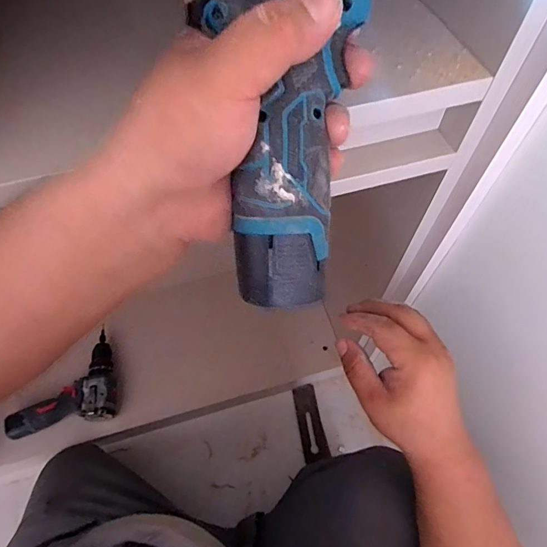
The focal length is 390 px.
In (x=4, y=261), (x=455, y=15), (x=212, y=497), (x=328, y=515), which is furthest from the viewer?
(x=212, y=497)

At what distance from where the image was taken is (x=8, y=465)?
2.595 ft

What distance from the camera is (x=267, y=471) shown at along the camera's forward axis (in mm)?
801

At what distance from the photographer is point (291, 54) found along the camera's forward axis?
0.560 ft

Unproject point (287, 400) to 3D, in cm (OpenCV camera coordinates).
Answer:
(3.2, 28.9, 87.2)

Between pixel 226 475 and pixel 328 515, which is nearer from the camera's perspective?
pixel 328 515

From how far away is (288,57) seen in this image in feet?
0.56

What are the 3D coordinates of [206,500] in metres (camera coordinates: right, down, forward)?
(-0.139, 0.470, 0.782)

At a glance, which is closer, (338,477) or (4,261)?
(4,261)

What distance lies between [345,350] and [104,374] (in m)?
0.62

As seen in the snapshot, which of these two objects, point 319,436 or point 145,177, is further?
point 319,436

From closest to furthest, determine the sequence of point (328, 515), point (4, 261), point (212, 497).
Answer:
1. point (4, 261)
2. point (328, 515)
3. point (212, 497)

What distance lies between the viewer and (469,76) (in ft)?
0.93

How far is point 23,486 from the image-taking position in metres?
0.80

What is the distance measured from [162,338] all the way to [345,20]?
76.7 centimetres

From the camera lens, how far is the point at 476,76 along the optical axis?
0.28 m

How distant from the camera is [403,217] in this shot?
0.42m

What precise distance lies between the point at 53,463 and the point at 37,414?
103mm

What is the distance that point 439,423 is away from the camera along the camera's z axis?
1.009 feet

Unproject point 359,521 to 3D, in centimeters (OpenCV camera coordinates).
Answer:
(8.1, 23.3, 35.6)

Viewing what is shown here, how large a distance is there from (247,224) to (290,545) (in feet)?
1.18

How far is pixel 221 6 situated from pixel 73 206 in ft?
0.37

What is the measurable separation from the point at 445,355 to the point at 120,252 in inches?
10.38
